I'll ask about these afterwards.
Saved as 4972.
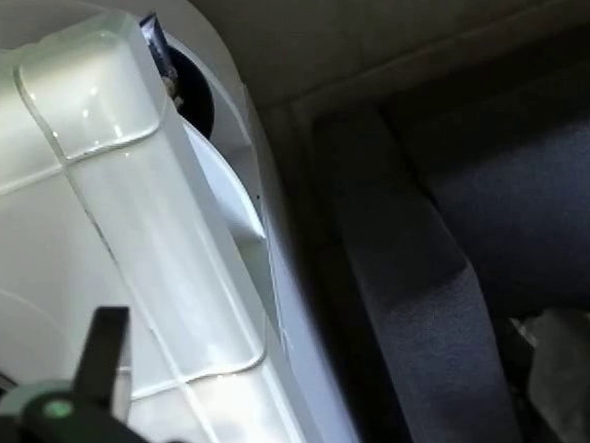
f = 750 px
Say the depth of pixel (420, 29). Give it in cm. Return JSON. {"result_cm": 135}
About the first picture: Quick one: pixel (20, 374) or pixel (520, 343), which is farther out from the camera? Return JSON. {"result": "pixel (520, 343)"}
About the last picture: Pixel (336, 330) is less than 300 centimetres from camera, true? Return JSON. {"result": true}
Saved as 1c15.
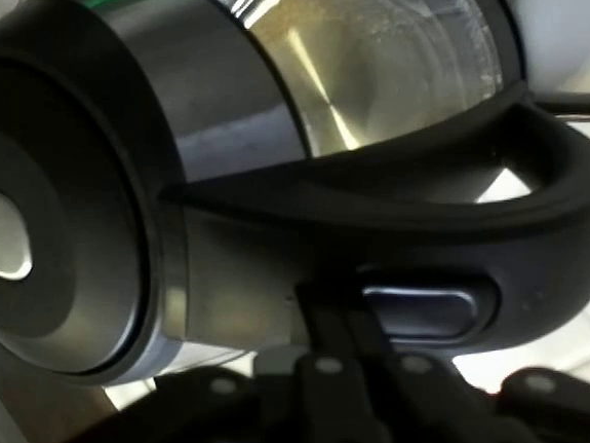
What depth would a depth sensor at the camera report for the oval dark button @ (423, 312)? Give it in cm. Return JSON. {"result_cm": 18}
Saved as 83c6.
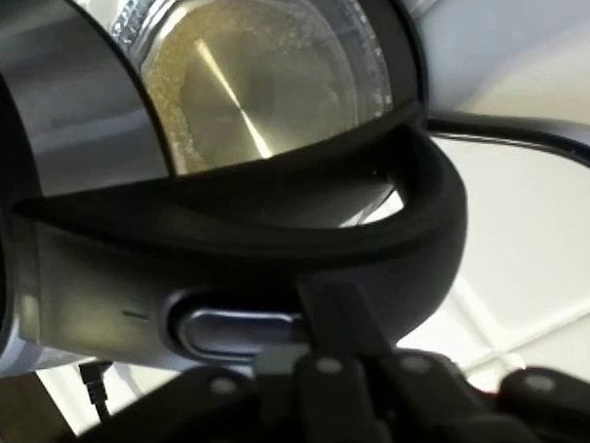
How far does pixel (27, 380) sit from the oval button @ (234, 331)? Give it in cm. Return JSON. {"result_cm": 229}
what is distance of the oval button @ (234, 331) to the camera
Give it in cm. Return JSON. {"result_cm": 18}
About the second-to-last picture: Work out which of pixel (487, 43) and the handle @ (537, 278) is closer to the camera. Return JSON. {"result": "handle @ (537, 278)"}
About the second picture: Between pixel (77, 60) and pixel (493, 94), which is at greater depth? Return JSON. {"result": "pixel (493, 94)"}
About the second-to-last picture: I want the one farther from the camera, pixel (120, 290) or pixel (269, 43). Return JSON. {"result": "pixel (269, 43)"}
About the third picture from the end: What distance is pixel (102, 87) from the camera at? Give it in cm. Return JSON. {"result_cm": 35}
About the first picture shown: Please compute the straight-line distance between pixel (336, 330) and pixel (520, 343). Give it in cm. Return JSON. {"result_cm": 28}
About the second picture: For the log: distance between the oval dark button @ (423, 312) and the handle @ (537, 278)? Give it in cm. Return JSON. {"result_cm": 3}
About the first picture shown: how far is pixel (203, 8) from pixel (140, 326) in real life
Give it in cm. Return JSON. {"result_cm": 96}
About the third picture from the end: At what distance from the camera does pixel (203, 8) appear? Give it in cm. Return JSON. {"result_cm": 128}
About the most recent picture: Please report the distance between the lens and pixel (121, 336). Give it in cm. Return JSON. {"result_cm": 19}
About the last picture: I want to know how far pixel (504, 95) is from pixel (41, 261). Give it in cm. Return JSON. {"result_cm": 24}
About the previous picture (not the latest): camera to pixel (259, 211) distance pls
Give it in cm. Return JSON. {"result_cm": 18}
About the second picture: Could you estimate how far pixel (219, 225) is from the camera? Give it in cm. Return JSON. {"result_cm": 18}
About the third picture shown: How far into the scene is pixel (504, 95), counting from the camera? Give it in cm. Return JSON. {"result_cm": 35}
